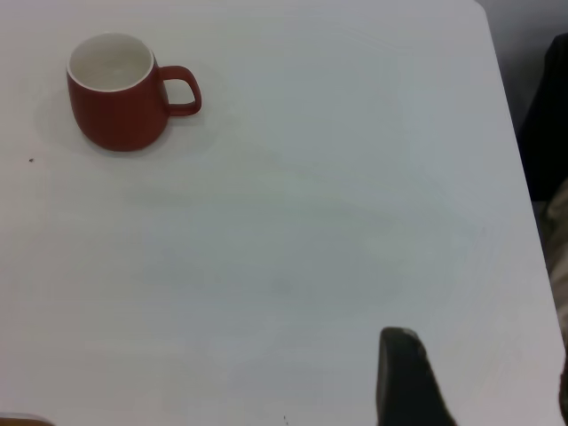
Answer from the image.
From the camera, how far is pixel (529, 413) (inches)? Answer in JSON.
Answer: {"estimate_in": 17.6}
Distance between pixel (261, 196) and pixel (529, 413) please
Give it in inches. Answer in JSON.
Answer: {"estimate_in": 11.8}
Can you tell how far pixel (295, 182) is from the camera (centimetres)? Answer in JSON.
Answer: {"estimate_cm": 54.5}
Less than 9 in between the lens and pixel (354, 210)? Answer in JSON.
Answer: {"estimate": false}
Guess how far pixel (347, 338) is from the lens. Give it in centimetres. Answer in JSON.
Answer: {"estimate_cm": 46.8}
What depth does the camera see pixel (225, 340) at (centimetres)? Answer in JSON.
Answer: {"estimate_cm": 45.9}
